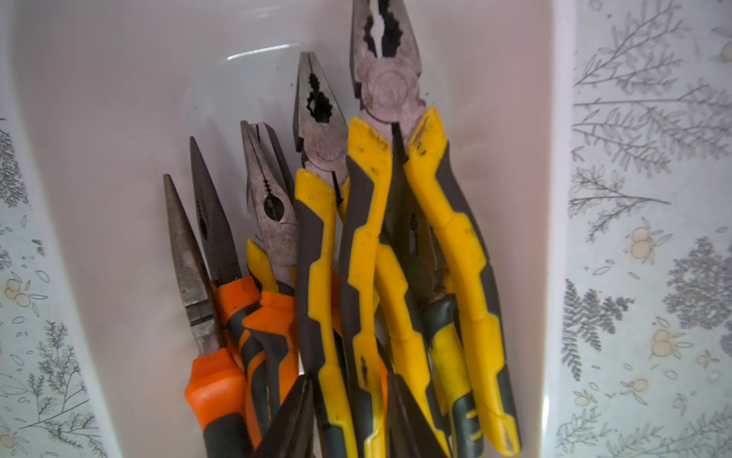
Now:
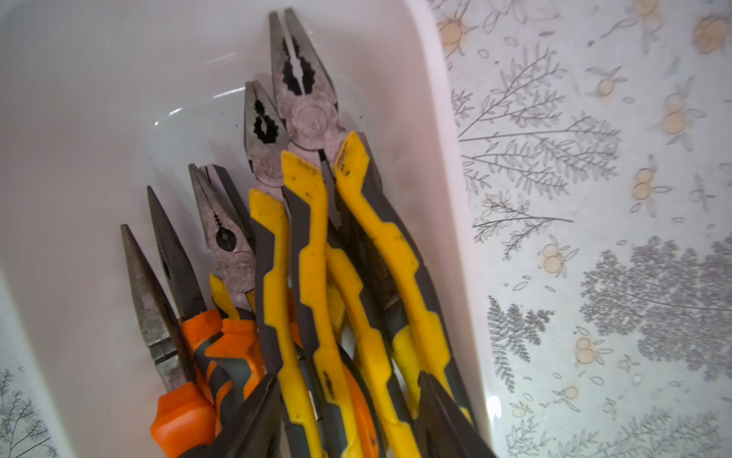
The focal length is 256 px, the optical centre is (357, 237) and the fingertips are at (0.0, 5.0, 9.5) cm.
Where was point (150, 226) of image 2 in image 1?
[190, 181]
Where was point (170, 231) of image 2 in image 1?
[211, 189]
